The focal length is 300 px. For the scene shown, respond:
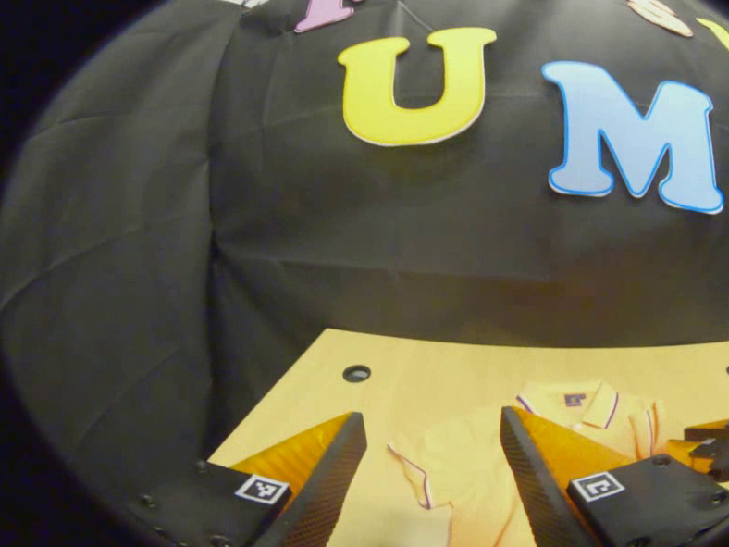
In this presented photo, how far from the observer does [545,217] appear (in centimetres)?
47.0

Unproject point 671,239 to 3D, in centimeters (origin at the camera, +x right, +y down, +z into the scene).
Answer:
(60.9, -8.9, 35.2)

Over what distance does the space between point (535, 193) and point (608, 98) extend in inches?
11.98

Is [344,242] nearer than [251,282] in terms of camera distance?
Yes

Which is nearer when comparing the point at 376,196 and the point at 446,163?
the point at 446,163

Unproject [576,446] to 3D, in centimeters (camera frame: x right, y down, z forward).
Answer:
(7.8, 7.9, 7.4)

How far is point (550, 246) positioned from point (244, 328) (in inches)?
36.72

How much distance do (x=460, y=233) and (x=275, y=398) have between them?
1.677 feet

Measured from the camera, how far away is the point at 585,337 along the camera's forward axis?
0.502 meters

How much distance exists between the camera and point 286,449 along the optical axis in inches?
4.05

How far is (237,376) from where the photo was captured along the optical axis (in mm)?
978

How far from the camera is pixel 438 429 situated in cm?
38.8

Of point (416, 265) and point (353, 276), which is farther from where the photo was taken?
point (353, 276)

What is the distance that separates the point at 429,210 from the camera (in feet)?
1.872

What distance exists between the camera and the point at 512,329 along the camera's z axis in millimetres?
571

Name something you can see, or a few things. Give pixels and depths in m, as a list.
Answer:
- black cloth wall [413,246]: 0.603 m

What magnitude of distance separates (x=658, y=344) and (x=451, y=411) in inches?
21.81

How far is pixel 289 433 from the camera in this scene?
410mm
